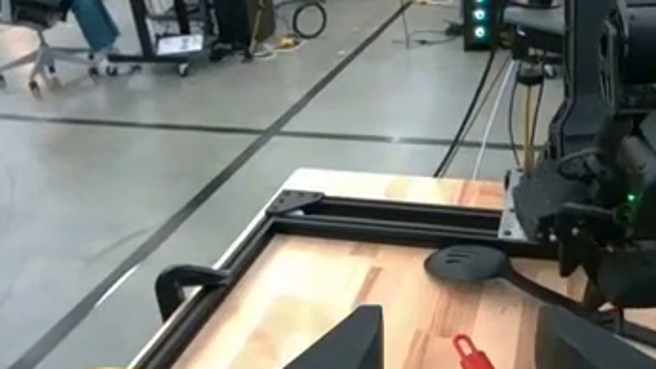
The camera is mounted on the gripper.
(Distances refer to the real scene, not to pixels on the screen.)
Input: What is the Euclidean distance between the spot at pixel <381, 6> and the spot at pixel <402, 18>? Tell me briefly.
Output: approx 0.35m
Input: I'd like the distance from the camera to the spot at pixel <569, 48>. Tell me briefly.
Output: 0.61m or so.
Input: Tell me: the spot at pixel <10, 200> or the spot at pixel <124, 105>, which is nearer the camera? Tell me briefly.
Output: That's the spot at pixel <10, 200>.
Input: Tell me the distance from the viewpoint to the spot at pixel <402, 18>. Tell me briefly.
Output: I'd estimate 5.01m.
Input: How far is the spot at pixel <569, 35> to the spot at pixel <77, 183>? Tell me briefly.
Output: Looks like 2.77m.
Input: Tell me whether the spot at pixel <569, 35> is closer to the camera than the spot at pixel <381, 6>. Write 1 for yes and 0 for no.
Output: 1
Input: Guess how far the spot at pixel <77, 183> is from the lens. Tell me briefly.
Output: I'd estimate 3.01m.
